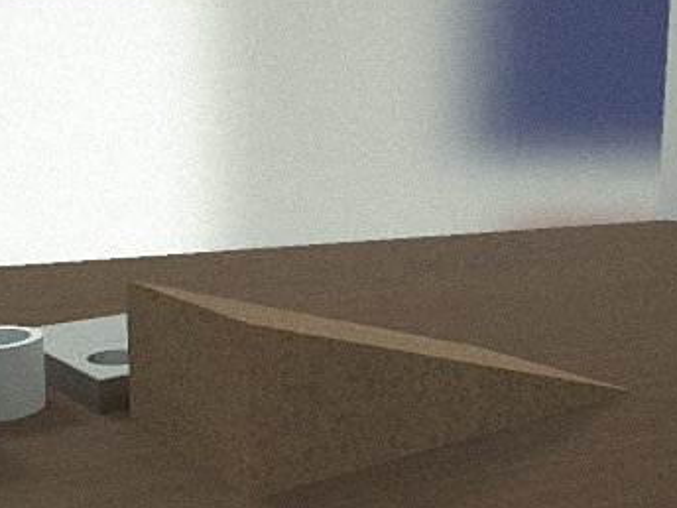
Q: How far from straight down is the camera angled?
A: Around 81°.
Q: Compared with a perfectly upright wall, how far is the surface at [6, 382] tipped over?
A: Around 1°.
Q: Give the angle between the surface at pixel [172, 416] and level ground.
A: Around 90°.
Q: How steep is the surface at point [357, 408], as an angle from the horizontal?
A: Around 90°.
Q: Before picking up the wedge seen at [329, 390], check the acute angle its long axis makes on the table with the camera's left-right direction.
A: Around 36°.
